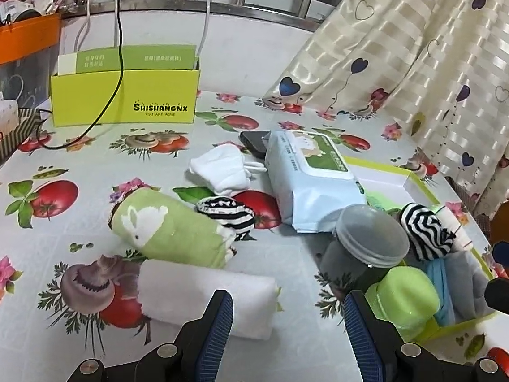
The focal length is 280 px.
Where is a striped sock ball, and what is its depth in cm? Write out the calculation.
Position in the image: (227, 213)
Opposite edges: (221, 225), (238, 202)
Apparent span = sqrt((238 - 221)^2 + (225 - 202)^2) = 29 px
True span: about 2.6 cm
Distance = focal length * true span / apparent span = 280 * 2.6 / 29 = 25.1 cm
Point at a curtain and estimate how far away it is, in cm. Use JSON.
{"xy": [445, 60], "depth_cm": 54.9}
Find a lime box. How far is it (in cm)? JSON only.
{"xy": [122, 101], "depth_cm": 36.0}
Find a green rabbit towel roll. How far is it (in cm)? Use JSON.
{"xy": [171, 226], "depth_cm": 21.6}
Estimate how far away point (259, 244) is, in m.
0.271
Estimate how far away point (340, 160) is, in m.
0.308
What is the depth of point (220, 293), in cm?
11.3
